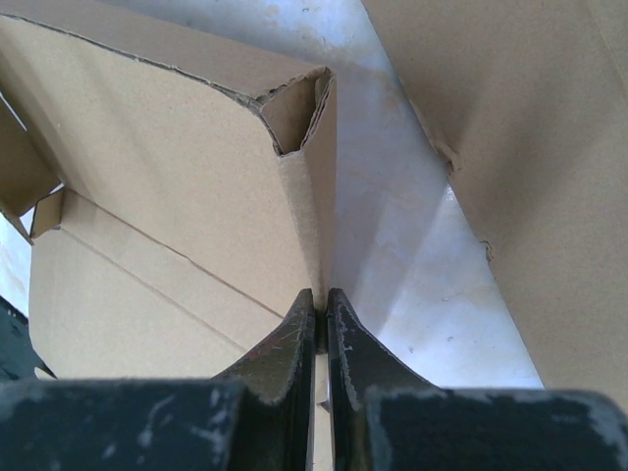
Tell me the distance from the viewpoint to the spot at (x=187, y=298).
around 23.0 centimeters
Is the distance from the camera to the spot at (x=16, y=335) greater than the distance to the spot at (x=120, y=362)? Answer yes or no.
yes
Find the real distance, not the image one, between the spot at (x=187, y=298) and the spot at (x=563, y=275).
around 17.8 centimeters
